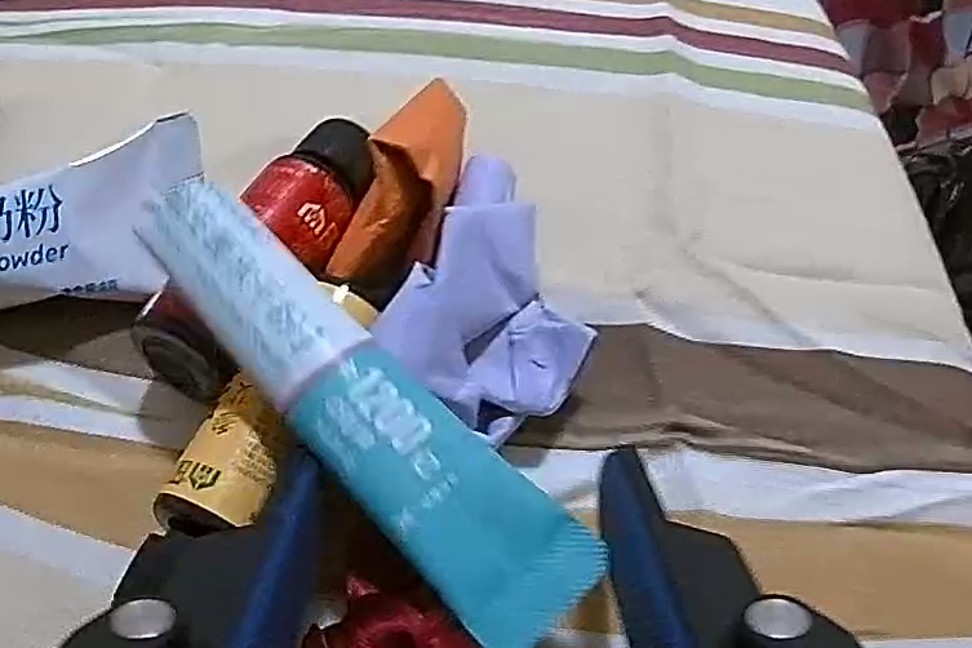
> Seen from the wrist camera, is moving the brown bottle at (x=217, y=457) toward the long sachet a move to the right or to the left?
right
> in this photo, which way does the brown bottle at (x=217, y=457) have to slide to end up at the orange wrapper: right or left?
right
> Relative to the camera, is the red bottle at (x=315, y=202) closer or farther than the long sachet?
farther
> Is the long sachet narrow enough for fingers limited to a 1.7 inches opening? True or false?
True
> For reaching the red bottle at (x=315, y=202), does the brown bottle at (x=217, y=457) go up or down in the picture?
up
